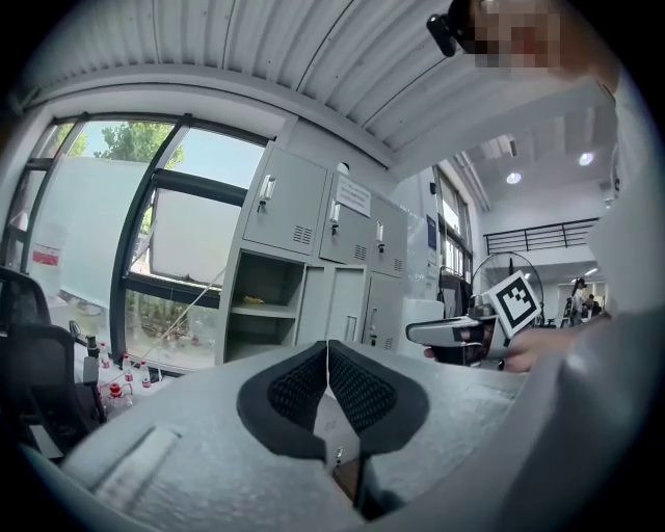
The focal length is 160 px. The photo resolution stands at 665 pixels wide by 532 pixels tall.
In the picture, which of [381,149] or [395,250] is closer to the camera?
[395,250]

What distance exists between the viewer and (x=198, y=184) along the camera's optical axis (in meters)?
0.928

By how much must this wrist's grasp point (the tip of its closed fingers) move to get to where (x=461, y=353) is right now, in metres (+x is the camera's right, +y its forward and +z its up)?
(0.202, 0.077, -0.091)

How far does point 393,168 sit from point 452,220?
10.485 feet

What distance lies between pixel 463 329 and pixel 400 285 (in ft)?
2.434

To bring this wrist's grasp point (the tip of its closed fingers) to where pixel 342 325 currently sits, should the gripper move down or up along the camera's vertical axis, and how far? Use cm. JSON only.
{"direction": "down", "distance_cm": 13.5}

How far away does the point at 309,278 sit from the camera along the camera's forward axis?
1.976 ft

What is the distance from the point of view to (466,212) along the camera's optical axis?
4.295 meters

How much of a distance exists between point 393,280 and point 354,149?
4.703 feet

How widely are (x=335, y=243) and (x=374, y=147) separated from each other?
1433 millimetres

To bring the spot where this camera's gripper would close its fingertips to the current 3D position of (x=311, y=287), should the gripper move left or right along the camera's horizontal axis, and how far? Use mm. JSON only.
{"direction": "left", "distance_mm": 81}

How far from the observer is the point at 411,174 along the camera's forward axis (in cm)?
156.7

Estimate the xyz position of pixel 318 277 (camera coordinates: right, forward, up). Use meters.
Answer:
(-0.045, 0.574, -0.052)

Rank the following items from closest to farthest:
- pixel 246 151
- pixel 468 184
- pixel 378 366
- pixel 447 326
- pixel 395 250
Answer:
pixel 378 366, pixel 447 326, pixel 395 250, pixel 246 151, pixel 468 184

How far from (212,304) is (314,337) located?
2.962ft

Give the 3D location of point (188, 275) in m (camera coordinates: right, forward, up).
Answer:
(-1.187, 1.047, -0.100)

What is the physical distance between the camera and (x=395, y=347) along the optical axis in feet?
2.730

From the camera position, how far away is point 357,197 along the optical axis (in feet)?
2.457

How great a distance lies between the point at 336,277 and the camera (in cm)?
51.5

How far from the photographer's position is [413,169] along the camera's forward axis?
4.935ft

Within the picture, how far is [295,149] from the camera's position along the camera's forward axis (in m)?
1.099

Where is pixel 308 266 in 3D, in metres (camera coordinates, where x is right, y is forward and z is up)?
(-0.087, 0.603, -0.010)

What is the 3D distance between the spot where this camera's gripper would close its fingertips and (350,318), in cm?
35.2

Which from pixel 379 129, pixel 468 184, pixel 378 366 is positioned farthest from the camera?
pixel 468 184

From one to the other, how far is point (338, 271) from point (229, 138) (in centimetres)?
171.6

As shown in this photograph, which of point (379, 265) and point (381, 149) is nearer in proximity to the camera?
point (379, 265)

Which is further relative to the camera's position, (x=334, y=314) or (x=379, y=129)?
(x=379, y=129)
